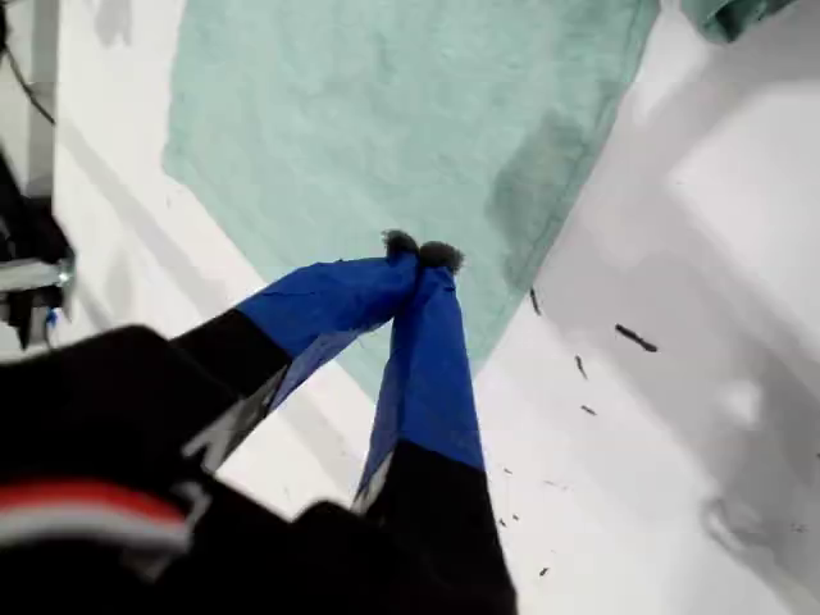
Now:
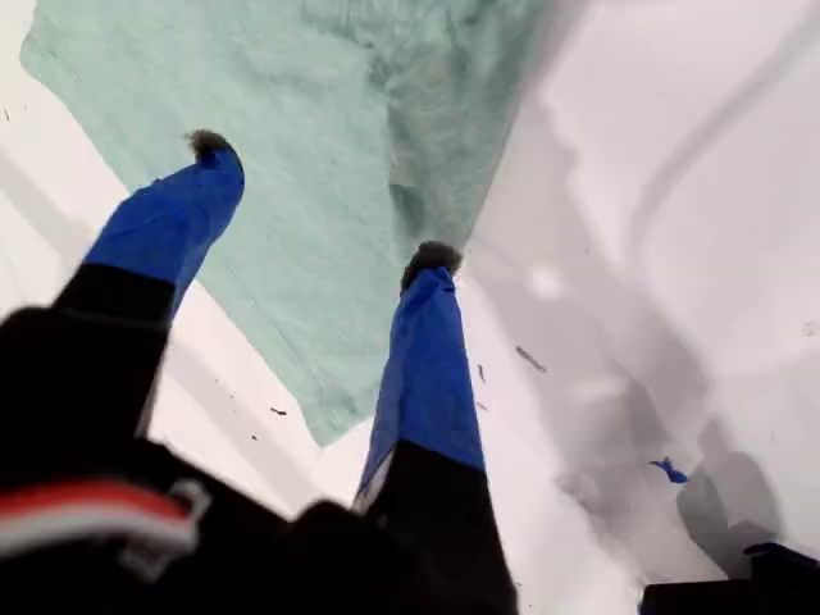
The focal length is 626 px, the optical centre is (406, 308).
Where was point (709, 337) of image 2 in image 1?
out of view
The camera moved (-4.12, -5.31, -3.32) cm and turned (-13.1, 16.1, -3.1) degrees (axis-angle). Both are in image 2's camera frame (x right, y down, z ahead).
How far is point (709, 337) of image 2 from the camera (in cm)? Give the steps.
Same point in image 1: out of view, so can't triangulate
Depth ≈ 23.4 cm
